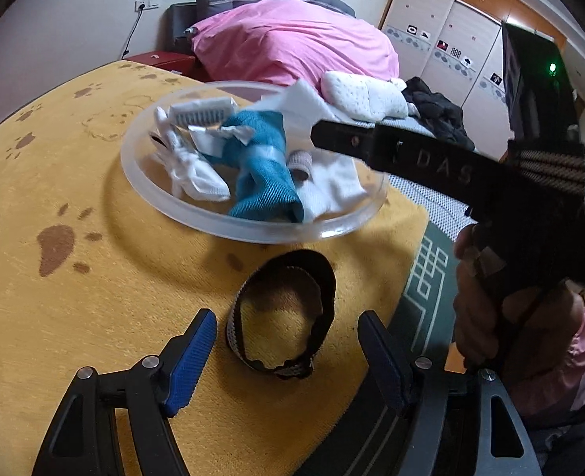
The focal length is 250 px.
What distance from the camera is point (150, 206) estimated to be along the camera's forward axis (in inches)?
6.12

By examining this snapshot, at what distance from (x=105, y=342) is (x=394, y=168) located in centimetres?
16.3

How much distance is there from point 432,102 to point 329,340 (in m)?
1.814

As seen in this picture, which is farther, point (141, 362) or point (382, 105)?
point (382, 105)

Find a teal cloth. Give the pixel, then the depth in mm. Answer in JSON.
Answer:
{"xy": [264, 185], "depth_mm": 135}

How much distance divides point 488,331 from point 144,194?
0.211 meters

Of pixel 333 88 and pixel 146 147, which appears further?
pixel 333 88

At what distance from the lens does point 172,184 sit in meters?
0.157

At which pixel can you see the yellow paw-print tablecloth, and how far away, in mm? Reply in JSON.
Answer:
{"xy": [87, 297], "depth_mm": 106}

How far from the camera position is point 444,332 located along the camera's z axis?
16.7 centimetres

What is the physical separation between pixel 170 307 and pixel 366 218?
0.133 m

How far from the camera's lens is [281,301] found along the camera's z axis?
0.469 ft

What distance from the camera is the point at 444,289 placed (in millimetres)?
194

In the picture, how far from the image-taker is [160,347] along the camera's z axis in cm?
10.6

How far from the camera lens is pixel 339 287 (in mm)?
158

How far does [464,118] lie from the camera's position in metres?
2.300

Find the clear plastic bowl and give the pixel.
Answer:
[158,185]

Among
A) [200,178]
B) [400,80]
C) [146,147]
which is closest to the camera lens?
[200,178]

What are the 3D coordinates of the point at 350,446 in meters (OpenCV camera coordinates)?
(0.034, 0.118, 0.099)

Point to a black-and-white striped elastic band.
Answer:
(282,317)

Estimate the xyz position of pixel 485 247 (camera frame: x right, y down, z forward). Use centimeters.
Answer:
(9.6, 0.4, 9.4)
